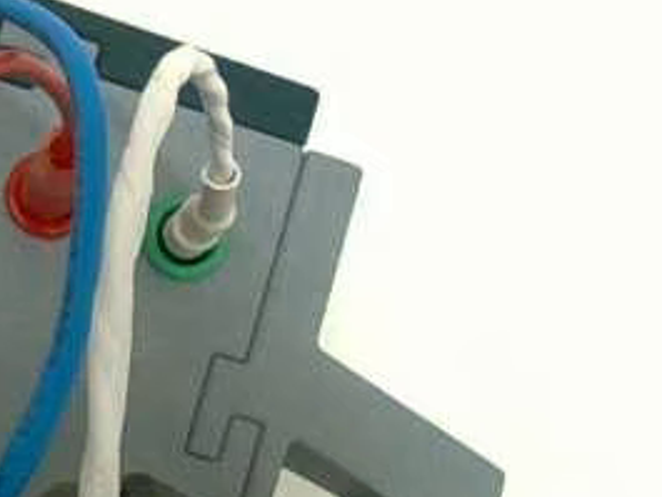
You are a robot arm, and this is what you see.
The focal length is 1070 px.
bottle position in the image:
Not in this picture.
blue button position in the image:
Not found.
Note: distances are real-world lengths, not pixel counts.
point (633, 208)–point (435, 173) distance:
5.4 centimeters.
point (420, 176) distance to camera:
28.5 centimeters.
